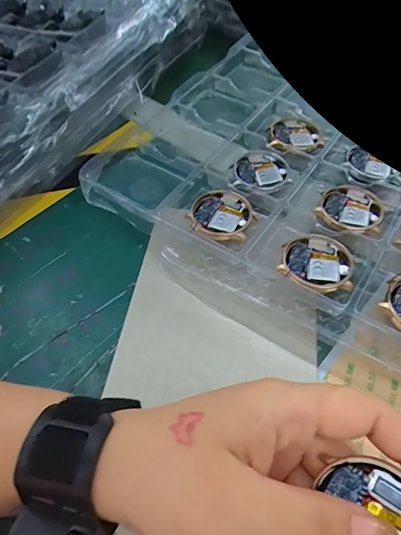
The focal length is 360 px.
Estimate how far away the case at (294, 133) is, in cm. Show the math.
Opposite edges: (266, 132), (321, 137)
Actual size ≈ 4.9 cm
Size in the image = √((321 − 266)² + (137 − 132)²) = 55 px
Depth = focal length × actual size / size in the image = 360 × 4.9 / 55 = 32.1 cm
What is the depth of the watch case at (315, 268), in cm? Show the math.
Opposite edges: (276, 266), (354, 266)
Actual size ≈ 5.1 cm
Size in the image = 354 − 276 = 78 px
Depth = focal length × actual size / size in the image = 360 × 5.1 / 78 = 23.5 cm
